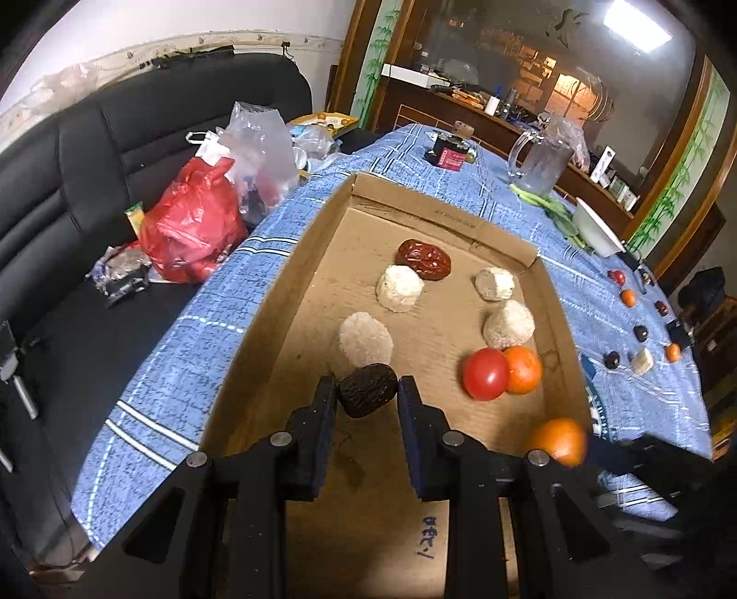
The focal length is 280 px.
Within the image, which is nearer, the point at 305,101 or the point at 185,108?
the point at 185,108

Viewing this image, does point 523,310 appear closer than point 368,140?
Yes

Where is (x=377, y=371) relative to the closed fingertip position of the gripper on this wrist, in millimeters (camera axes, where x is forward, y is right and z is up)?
(-12, 5, 9)

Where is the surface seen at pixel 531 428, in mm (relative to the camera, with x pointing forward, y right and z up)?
(159, 113, -81)

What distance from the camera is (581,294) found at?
298mm

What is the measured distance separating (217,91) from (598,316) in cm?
116.2

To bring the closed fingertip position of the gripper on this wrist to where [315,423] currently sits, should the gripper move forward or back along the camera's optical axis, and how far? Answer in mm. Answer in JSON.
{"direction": "back", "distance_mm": 45}

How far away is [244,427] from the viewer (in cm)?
10.8

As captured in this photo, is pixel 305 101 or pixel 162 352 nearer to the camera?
pixel 162 352

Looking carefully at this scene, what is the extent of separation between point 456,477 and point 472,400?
0.339 feet

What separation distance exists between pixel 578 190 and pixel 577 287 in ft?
2.682

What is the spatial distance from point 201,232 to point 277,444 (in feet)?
1.760

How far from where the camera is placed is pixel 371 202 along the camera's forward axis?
0.814ft

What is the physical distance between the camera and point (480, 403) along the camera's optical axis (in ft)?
0.520

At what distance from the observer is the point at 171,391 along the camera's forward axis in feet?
0.385

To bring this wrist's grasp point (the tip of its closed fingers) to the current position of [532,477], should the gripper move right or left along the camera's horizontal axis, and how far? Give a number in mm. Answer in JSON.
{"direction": "right", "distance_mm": 44}

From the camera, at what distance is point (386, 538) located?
0.322ft

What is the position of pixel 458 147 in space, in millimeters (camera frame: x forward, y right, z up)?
(382, 145, 260)

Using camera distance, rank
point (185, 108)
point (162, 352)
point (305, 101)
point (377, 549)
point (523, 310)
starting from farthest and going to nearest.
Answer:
point (305, 101) > point (185, 108) > point (523, 310) > point (162, 352) > point (377, 549)

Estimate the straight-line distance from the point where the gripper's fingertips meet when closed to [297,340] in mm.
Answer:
47

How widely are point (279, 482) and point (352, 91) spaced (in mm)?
1618

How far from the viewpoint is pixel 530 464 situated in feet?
0.198

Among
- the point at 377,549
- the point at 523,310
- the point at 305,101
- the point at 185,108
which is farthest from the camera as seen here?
the point at 305,101

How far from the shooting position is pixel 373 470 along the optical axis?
0.388 feet

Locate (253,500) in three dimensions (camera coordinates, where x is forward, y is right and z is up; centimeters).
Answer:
(5.1, -2.7, -4.4)

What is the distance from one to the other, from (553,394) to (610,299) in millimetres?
290

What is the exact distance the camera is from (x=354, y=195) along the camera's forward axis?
0.246 meters
